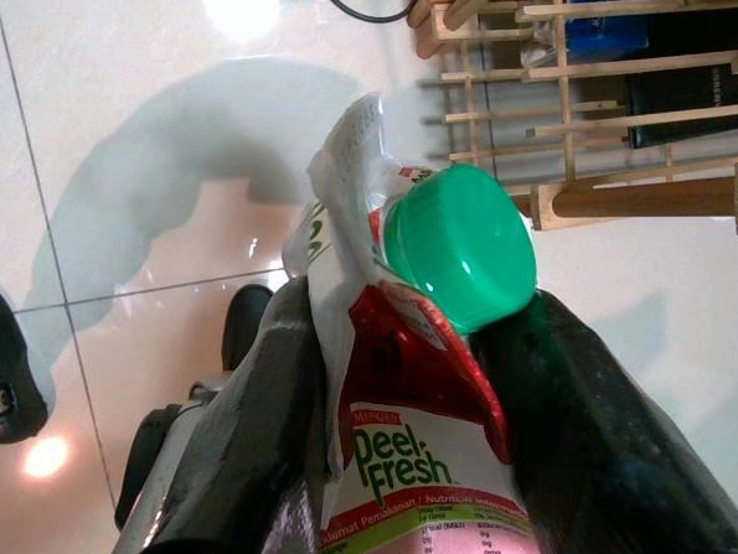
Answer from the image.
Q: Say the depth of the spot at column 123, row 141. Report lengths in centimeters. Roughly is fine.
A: Approx. 59 cm.
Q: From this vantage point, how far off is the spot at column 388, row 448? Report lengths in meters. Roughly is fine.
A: Approx. 0.09 m.
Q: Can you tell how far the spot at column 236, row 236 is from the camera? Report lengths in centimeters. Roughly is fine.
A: Approx. 63 cm.
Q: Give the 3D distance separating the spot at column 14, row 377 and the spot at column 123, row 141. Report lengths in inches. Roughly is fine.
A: Approx. 12 in.
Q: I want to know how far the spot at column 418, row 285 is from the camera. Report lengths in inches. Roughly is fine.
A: Approx. 3 in.
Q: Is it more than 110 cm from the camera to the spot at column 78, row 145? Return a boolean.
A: False
